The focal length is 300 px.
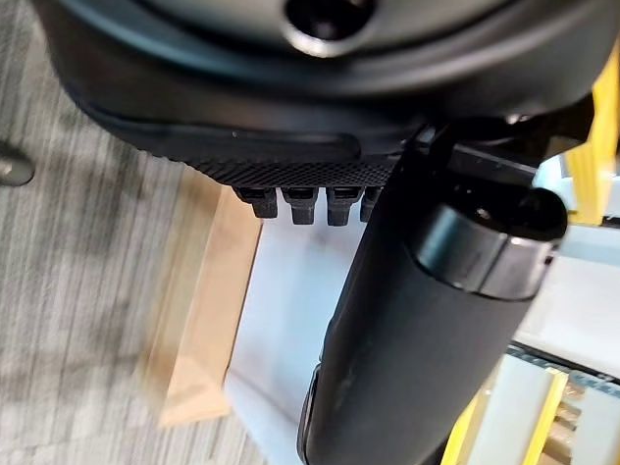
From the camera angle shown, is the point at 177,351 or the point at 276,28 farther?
the point at 177,351

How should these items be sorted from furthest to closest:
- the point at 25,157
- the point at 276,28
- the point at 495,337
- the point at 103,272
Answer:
the point at 103,272 > the point at 25,157 > the point at 495,337 > the point at 276,28

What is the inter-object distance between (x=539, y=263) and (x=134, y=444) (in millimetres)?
923

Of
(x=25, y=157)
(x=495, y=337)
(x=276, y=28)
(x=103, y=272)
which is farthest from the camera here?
(x=103, y=272)

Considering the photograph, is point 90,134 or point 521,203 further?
point 90,134

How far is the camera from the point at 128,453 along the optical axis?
0.687 meters

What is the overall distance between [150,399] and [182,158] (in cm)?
65.4

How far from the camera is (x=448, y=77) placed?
4.5cm

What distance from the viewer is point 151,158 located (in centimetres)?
61.0

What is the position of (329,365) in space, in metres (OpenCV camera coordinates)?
(0.006, 0.040, 0.088)

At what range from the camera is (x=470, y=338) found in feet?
0.215

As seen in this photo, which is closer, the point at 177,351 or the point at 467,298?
the point at 467,298

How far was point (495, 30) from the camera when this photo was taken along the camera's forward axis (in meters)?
0.039

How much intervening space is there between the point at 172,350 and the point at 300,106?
1.972ft

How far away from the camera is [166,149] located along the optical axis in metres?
0.066

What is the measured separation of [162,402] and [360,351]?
0.603 metres

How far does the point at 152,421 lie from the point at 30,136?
0.642 metres

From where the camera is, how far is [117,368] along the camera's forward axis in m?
0.639

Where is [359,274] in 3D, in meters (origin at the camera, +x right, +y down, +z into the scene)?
(0.013, 0.011, 0.076)

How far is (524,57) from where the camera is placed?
4.1cm

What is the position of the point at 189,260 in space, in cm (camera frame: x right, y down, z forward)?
(-22.0, 5.3, 55.9)

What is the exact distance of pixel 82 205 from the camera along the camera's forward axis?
1.821ft

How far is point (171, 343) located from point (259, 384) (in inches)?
7.03
